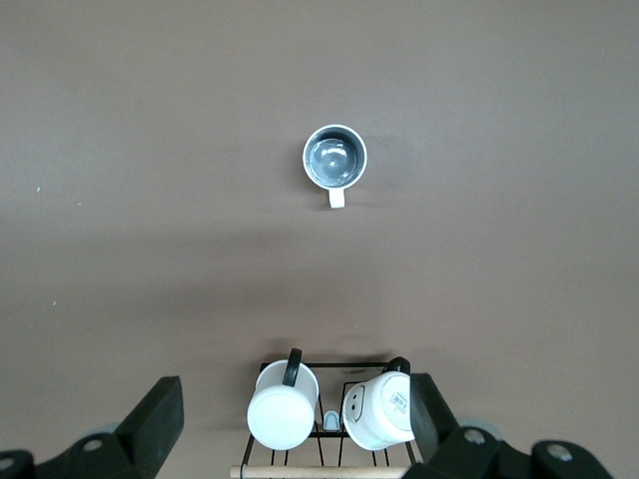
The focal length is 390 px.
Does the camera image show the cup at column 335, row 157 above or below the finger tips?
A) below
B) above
B)
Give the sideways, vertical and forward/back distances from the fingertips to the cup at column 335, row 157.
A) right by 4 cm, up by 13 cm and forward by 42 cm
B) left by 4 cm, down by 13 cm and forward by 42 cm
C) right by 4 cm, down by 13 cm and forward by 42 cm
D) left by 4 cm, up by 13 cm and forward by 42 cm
A)
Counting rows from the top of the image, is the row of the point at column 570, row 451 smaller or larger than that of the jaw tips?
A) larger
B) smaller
A)
